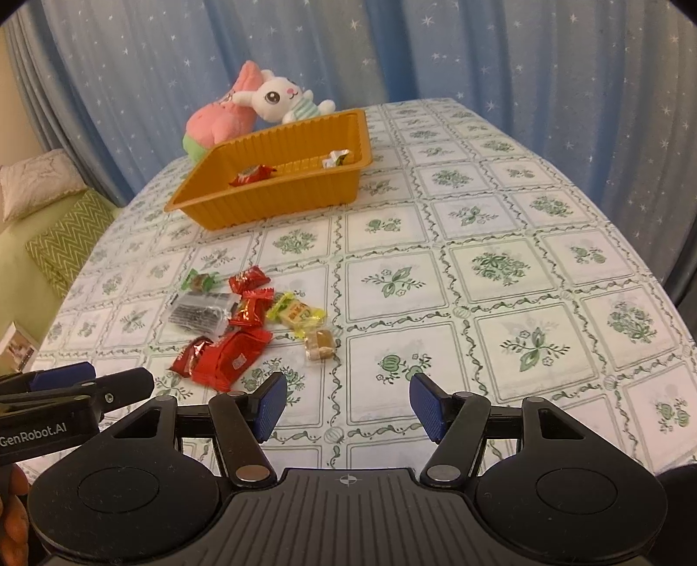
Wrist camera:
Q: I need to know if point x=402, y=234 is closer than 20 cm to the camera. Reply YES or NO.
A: NO
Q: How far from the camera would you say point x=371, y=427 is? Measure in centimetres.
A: 20.3
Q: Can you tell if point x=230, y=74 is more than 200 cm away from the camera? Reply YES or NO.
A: NO
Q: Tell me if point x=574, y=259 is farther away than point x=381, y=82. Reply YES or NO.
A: NO
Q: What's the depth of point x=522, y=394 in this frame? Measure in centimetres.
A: 19.2
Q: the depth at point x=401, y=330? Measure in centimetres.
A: 25.1
